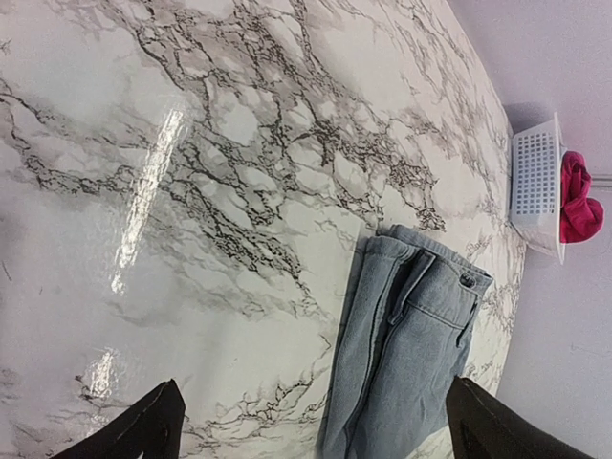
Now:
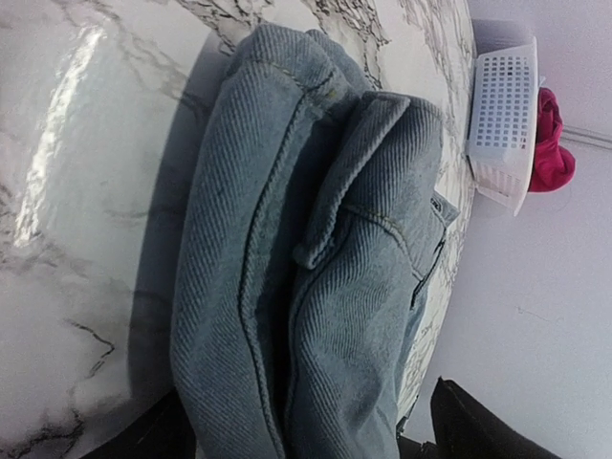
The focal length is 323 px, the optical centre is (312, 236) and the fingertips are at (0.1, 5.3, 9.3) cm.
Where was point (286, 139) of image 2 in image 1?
[389, 276]
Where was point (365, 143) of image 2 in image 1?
[416, 277]
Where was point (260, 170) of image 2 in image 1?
[379, 290]
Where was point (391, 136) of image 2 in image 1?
[426, 273]
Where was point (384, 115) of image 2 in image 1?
[424, 264]
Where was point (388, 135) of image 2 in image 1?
[425, 273]
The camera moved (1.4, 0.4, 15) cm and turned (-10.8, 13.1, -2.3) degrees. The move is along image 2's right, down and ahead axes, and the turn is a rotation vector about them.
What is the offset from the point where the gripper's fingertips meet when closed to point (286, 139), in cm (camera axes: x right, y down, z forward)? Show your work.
In image 1: (389, 276)
Lens distortion: too large to triangulate
Estimated depth ≈ 7.7 cm
Right of the camera = (x − centre x) × depth / focal length = (286 − 312) × 7.7 / 323 = -0.6 cm
Down from the camera = (y − centre y) × depth / focal length = (139 − 236) × 7.7 / 323 = -2.3 cm
Offset = (right, down, depth) − fingertips = (-0.6, -2.3, 7.7) − (0.1, 5.3, 9.3) = (-0.7, -7.6, -1.6) cm
Between the fingers? no
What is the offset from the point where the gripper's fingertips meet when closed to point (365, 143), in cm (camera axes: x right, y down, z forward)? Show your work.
In image 1: (416, 277)
Lens distortion: too large to triangulate
Estimated depth ≈ 8.0 cm
Right of the camera = (x − centre x) × depth / focal length = (365 − 312) × 8.0 / 323 = 1.3 cm
Down from the camera = (y − centre y) × depth / focal length = (143 − 236) × 8.0 / 323 = -2.3 cm
Offset = (right, down, depth) − fingertips = (1.3, -2.3, 8.0) − (0.1, 5.3, 9.3) = (1.2, -7.6, -1.3) cm
Between the fingers? no
